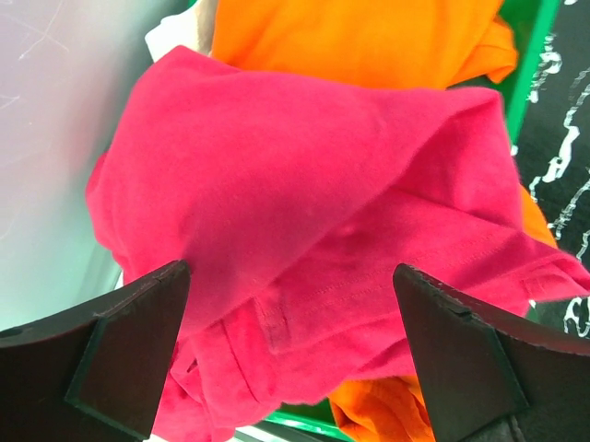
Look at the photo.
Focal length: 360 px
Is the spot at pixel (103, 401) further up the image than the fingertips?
no
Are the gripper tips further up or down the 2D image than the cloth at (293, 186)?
down
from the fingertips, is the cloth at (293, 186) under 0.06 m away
yes
